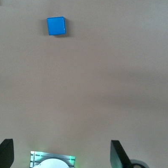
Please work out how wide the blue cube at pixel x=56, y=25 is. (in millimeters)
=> ~53 millimetres
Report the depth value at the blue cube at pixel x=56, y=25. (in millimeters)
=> ~481 millimetres
